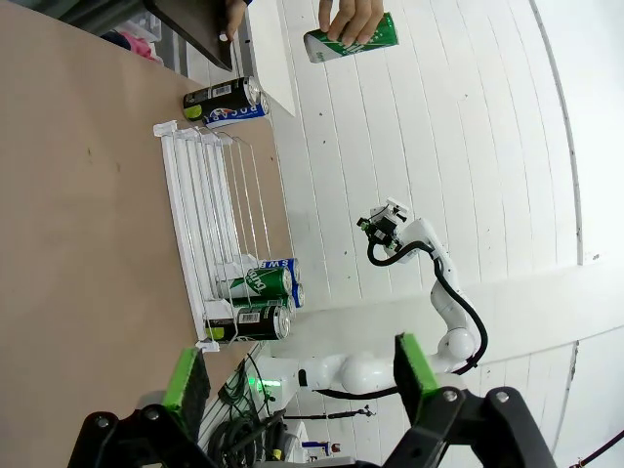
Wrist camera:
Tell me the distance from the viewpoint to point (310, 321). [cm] About 218.5 centimetres
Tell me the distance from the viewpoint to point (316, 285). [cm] About 215.7 centimetres
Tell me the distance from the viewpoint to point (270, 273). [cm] About 61.6 centimetres
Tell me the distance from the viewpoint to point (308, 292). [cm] About 217.1 centimetres
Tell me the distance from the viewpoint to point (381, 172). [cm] About 202.0 centimetres
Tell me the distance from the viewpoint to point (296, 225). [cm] About 213.5 centimetres
